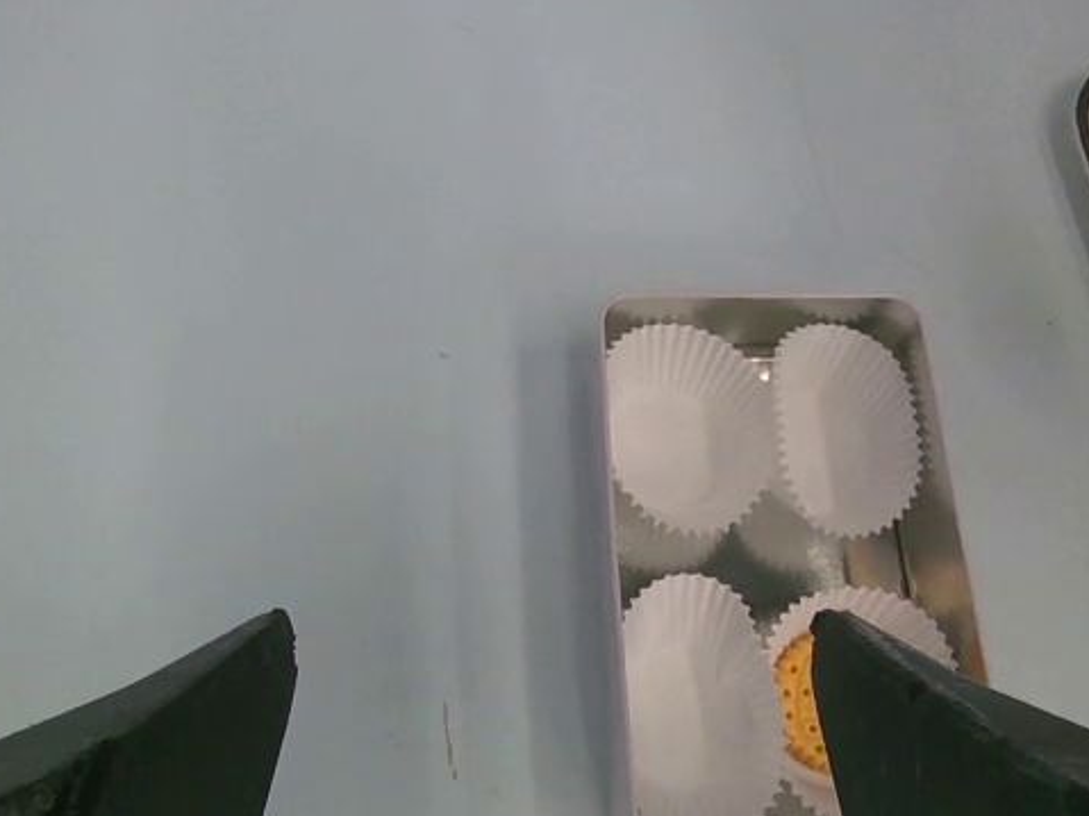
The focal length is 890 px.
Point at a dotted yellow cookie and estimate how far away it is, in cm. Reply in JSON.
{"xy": [792, 671], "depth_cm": 30.0}
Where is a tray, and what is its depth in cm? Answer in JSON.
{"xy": [912, 560], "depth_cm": 30.6}
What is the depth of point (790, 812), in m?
0.281
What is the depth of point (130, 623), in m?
0.303
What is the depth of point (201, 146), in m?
0.363
